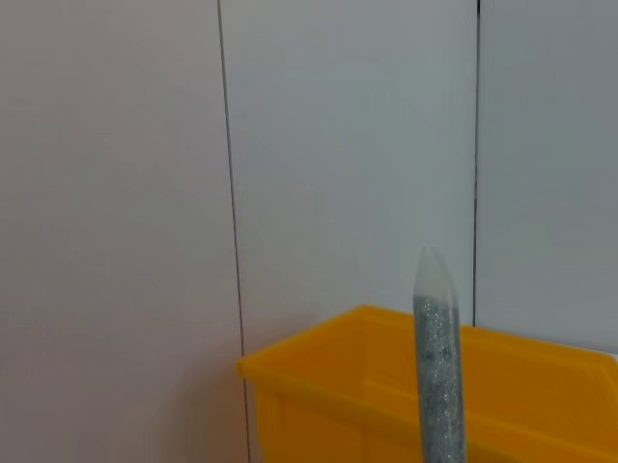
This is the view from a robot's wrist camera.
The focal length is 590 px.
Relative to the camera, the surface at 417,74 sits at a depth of 59 cm.
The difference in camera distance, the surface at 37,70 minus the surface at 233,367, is -13 cm.
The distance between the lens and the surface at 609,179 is 64 cm.
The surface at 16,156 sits 29 cm from the camera.
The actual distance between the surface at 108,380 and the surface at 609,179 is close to 55 cm.
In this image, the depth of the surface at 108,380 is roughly 35 cm.
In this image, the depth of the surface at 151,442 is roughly 38 cm.
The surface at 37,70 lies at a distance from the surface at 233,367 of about 24 cm.
